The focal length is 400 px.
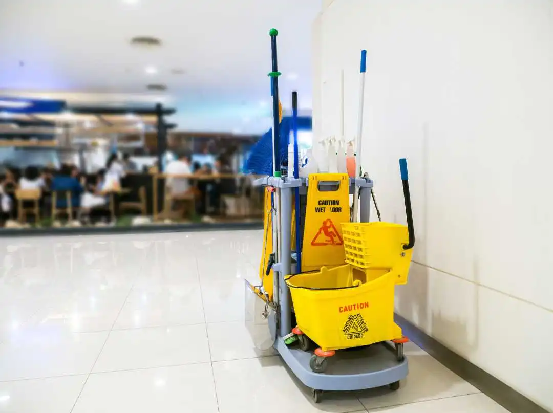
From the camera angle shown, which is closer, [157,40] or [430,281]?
[430,281]

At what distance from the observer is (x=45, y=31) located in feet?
16.8

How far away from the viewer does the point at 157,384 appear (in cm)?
179

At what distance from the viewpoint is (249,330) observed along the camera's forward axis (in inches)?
85.7

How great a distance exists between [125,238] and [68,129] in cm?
336

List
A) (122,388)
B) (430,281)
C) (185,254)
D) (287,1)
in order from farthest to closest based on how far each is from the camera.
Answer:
1. (185,254)
2. (287,1)
3. (430,281)
4. (122,388)

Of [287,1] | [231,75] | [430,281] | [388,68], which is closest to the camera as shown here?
[430,281]

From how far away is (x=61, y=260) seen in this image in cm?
481

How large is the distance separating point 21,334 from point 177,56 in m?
4.82

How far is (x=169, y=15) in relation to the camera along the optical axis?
4629 mm

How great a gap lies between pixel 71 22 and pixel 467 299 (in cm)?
523

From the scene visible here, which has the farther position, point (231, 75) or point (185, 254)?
point (231, 75)

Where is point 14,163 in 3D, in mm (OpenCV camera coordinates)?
(-5291, -867, 8016)

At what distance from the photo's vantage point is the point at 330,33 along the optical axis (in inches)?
135

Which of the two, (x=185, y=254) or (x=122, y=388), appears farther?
(x=185, y=254)

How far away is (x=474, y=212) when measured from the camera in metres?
1.73

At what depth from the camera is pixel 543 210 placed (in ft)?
4.57

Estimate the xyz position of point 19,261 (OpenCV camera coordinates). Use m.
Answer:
(-3.09, 0.66, 4.78)

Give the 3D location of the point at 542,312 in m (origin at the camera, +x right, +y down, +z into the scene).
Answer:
(0.94, 0.38, 1.41)

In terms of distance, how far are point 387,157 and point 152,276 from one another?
2564mm

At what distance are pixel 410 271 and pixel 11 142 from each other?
868 centimetres

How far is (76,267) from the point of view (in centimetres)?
433

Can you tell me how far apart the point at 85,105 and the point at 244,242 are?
5.25 metres
